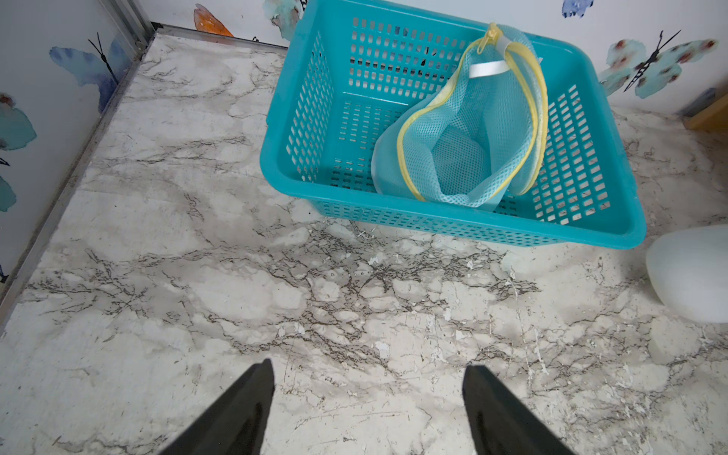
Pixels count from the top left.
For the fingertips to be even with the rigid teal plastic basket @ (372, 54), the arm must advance 13.4 inches.
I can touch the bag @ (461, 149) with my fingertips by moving 4.9 inches right, 1.1 inches up and 11.3 inches forward.
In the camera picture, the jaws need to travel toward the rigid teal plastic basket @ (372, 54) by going up.
